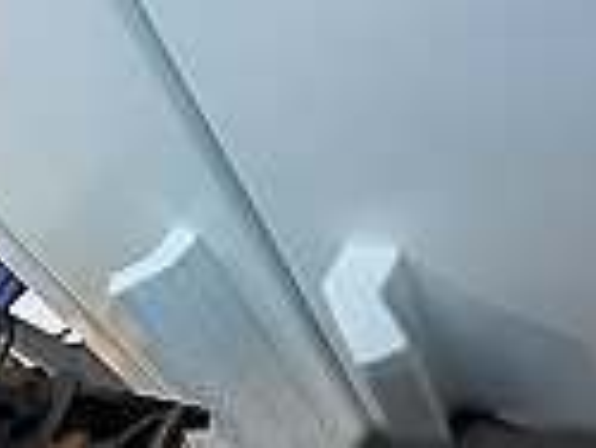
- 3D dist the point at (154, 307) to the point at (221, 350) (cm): 3.2
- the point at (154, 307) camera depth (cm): 13.7
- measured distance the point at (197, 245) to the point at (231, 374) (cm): 5.7
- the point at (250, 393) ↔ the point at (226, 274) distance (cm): 5.4
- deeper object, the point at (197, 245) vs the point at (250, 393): point at (250, 393)
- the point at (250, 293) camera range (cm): 14.8
